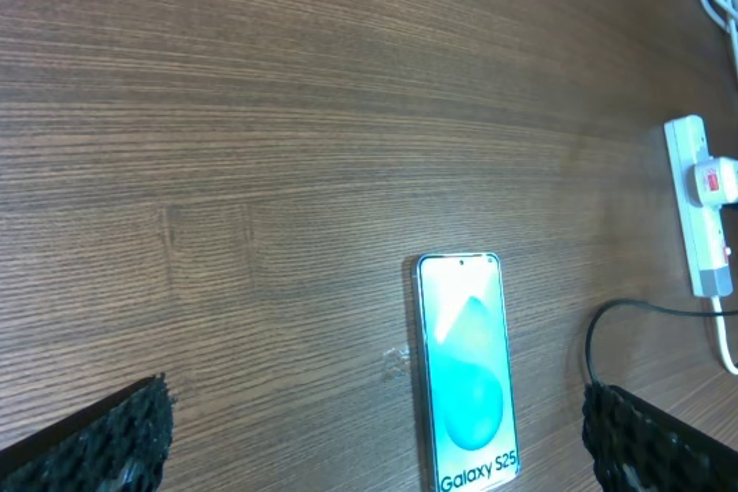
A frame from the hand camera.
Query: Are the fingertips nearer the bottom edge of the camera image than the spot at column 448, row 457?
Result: No.
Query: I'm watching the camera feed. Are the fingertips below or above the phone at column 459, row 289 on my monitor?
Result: Below.
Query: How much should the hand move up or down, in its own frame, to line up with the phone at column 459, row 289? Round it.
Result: 0.07 m down.
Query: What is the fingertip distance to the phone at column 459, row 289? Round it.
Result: 0.19 m.
